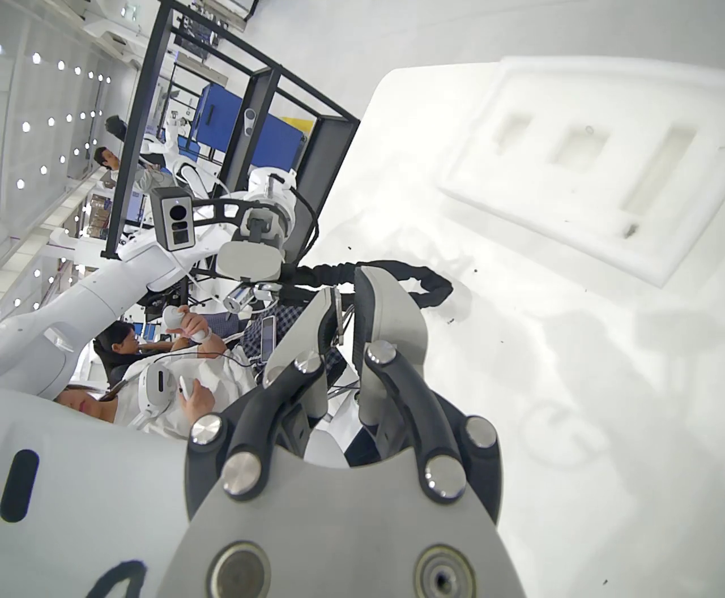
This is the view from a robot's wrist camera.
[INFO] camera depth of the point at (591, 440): 10.7 in
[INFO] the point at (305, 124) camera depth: 87.3 in
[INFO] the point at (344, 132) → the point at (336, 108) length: 4.7 in
